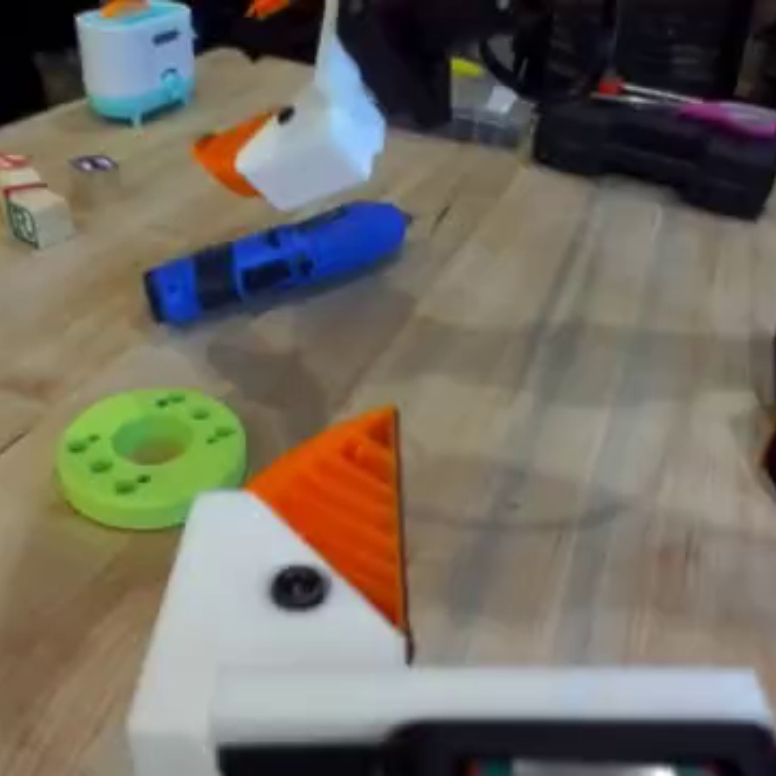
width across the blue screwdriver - 4.1 cm.
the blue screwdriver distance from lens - 52.9 cm.
